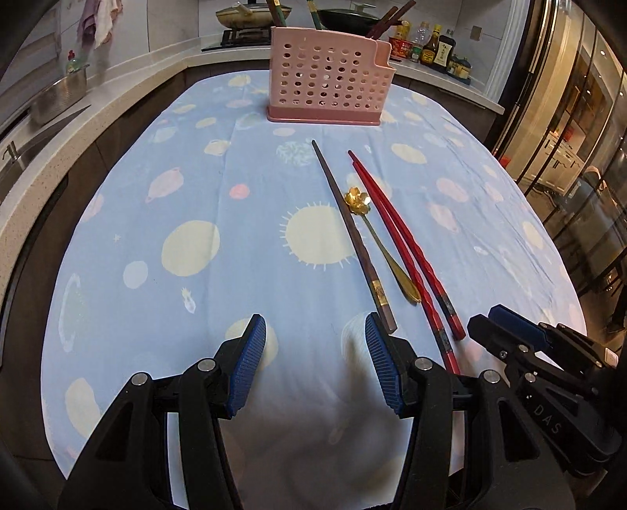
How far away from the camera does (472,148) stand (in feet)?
1.247

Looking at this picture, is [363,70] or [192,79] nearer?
[363,70]

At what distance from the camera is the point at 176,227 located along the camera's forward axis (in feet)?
0.596

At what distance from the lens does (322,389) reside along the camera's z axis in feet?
0.419

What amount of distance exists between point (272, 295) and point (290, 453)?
0.103 m

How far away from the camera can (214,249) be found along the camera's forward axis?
17.5 centimetres

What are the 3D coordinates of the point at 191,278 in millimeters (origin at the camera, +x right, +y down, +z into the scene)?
(-88, 17, 158)

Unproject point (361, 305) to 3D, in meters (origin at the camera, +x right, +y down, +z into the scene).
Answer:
(0.033, 0.035, 0.164)

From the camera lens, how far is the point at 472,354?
14.7 cm

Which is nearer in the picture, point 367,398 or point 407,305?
point 367,398

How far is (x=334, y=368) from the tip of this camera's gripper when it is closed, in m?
0.038

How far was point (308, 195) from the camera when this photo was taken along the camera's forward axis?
220 mm

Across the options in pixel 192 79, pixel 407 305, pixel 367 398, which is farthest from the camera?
pixel 192 79

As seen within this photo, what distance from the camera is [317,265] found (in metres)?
0.178

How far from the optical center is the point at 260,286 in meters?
0.162

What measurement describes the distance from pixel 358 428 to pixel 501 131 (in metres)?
1.330

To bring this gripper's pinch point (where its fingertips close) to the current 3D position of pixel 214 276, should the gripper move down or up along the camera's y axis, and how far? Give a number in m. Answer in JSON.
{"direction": "up", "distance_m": 0.019}

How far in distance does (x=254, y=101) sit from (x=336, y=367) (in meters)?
0.414

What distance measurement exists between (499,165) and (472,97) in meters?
0.627

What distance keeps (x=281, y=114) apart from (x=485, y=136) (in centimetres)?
110.8

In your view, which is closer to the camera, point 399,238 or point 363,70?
point 399,238

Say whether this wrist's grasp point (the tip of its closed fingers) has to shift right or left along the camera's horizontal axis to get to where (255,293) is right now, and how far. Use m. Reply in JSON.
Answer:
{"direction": "left", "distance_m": 0.039}

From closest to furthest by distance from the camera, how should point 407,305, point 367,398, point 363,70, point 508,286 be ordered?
1. point 367,398
2. point 407,305
3. point 508,286
4. point 363,70

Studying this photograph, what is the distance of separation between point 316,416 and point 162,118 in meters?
0.464

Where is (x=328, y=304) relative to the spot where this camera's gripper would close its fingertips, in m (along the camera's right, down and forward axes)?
(0.010, -0.001, 0.031)

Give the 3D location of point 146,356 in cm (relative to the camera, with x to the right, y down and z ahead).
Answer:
(-11.0, 6.7, 12.0)

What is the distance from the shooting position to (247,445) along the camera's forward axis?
3.99 inches
